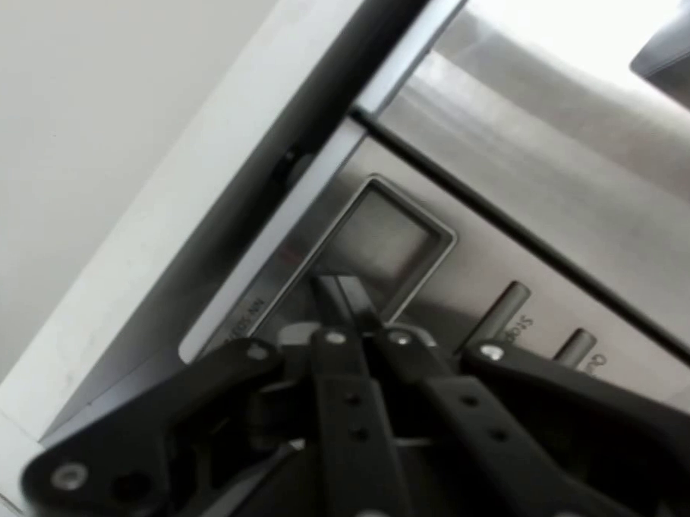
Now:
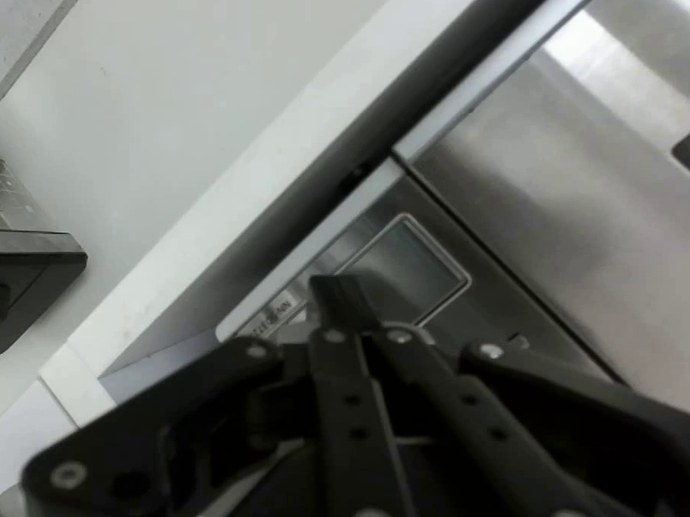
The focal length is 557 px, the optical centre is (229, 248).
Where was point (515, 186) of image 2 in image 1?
[482, 127]
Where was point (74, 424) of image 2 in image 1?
[15, 510]
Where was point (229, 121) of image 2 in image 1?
[108, 147]
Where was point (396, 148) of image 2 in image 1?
[357, 102]
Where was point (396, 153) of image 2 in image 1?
[358, 109]
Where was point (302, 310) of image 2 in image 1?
[276, 307]
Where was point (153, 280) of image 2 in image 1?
[95, 303]
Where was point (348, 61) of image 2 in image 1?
[287, 13]
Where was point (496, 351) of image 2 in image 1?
on the gripper
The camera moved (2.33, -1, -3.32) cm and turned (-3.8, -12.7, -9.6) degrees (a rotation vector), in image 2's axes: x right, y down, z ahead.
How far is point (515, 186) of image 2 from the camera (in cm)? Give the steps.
Match in image 1: (482, 127)
Lens distortion: small
Corrected for the turn = (482, 127) rotated by (3.8, 12.7, 9.6) degrees = (680, 130)
Parallax in x = 680 − 515 = 165 px
Pixels from centre = 680 − 229 = 451 px
Depth = (focal length × move right − pixels from centre × move ahead) ÷ parallax = (557 × 2.33 − 451 × (-3.32)) ÷ 165 = (1297.81 − (-1497.32)) ÷ 165 = 2795.13 ÷ 165 = 16.9 cm
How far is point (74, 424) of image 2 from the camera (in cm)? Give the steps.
Match in image 1: (15, 510)
Lens distortion: small
Corrected for the turn = (15, 510) rotated by (3.8, 12.7, 9.6) degrees = (117, 426)
Parallax in x = 117 − 74 = 43 px
Pixels from centre = 117 − 229 = -112 px
Depth = (focal length × move right − pixels from centre × move ahead) ÷ parallax = (557 × 2.33 − (-112) × (-3.32)) ÷ 43 = (1297.81 − 371.84) ÷ 43 = 925.97 ÷ 43 = 21.5 cm
